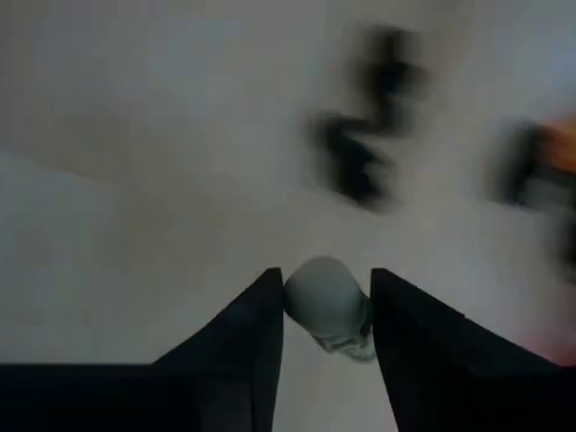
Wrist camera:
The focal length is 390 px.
Range to the point at (11, 201)? Looks like 0.105 m.
Need depth of the point at (150, 317) from the camera. Estimated at 0.122 m.
What distance separates the point at (370, 126) from the camera? 0.136 m.
Which is more close to camera, the point at (198, 172) or the point at (558, 40)? Should be the point at (198, 172).
What's the camera's distance to the point at (4, 161)? I'd estimate 0.104 m.
Work out how far the point at (93, 115) is from the camera's viewpoint. Roughly 0.109 m.
How far is the point at (370, 126) from the point at (198, 172)? I get 0.061 m.
